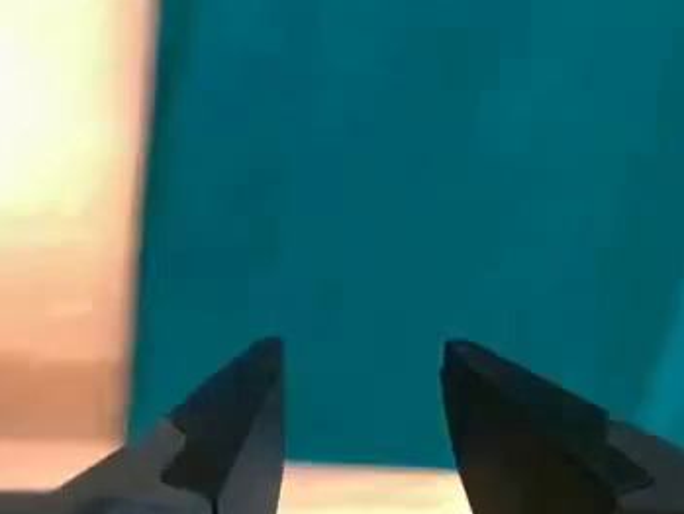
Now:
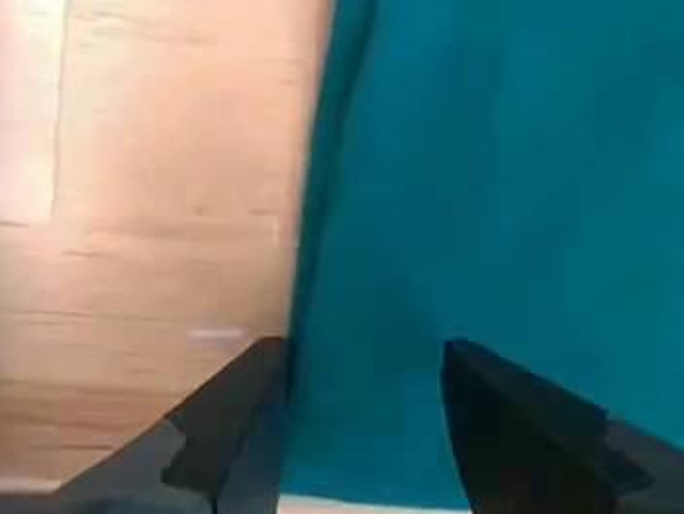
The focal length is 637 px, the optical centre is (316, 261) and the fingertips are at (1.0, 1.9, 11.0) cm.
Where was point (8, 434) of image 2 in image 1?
out of view
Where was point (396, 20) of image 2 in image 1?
[213, 22]
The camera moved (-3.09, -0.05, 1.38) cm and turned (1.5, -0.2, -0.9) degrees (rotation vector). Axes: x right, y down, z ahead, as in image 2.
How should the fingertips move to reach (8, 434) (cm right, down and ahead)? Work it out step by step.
Match in image 1: out of view, so can't triangulate
Depth ~ 10.6 cm
Right of the camera = (x - centre x) * depth / focal length = (8 - 316) * 10.6 / 637 = -5.1 cm
Down from the camera = (y - centre y) * depth / focal length = (434 - 261) * 10.6 / 637 = 2.9 cm
From the fingertips = (right, down, depth) - fingertips = (-5.1, 2.9, 10.6) - (1.0, 1.9, 11.0) = (-6.1, 1.0, -0.4) cm
If I closed now, would that point be between the fingertips? no
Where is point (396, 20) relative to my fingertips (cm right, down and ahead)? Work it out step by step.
Match in image 1: (213, 22)
Lens distortion: small
Without the rotation = (213, 22) rotated by (-1.5, 0.2, 0.9) degrees = (220, 39)
Parallax in x = 220 - 396 = -176 px
Pixels from centre = 220 - 316 = -96 px
Depth = (focal length * move right - pixels from centre * move ahead) / parallax = (637 * (-3.09) - (-96) * 1.38) / (-176) = (-1968.33 - (-132.48)) / (-176) = -1835.85 / (-176) = 10.4 cm
Right of the camera = (x - centre x) * depth / focal length = (396 - 316) * 10.4 / 637 = 1.3 cm
Down from the camera = (y - centre y) * depth / focal length = (20 - 261) * 10.4 / 637 = -3.9 cm
From the fingertips = (right, down, depth) - fingertips = (1.3, -3.9, 10.4) - (1.0, 1.9, 11.0) = (0.3, -5.8, -0.6) cm
If I closed now, would that point be between the fingertips? no
